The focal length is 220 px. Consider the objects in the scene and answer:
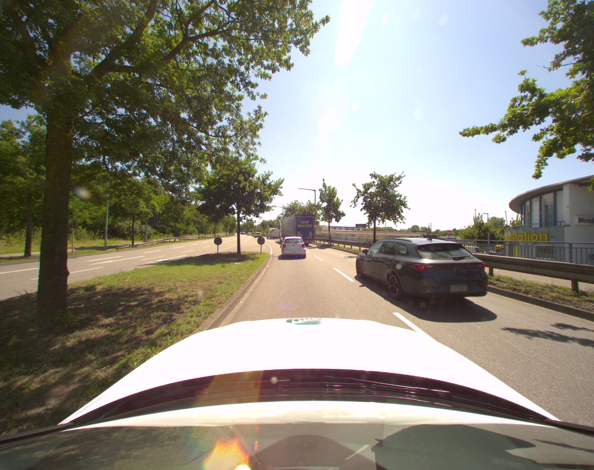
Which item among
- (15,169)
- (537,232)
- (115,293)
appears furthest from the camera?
(537,232)

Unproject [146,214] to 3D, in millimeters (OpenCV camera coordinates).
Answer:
(-17943, -2264, 25819)

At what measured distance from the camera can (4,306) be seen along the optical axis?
4.43 metres

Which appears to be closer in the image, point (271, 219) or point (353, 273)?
point (353, 273)

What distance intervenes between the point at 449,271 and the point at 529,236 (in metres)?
19.7

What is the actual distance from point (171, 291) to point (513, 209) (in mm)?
30537

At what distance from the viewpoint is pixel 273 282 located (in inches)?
292

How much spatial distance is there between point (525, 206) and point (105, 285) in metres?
29.1

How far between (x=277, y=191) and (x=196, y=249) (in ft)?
48.8

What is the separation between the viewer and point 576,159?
16.9 feet

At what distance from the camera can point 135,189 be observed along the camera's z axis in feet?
21.7

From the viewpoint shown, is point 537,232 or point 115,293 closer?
point 115,293

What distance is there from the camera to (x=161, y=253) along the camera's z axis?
64.4ft

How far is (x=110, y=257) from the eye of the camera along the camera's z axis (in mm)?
16559

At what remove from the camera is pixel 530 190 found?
17.6 m

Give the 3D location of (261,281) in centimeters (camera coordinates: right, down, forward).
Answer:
(-134, 157, 743)

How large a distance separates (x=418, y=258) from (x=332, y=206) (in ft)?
82.5

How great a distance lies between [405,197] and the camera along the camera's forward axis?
1481 centimetres

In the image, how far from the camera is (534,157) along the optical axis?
20.3 feet

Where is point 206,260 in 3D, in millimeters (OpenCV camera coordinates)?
(-5640, 1567, 13214)

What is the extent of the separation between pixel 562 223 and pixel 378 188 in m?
13.1

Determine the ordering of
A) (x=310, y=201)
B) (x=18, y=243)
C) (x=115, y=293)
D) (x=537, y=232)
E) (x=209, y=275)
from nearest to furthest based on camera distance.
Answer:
1. (x=115, y=293)
2. (x=209, y=275)
3. (x=537, y=232)
4. (x=18, y=243)
5. (x=310, y=201)
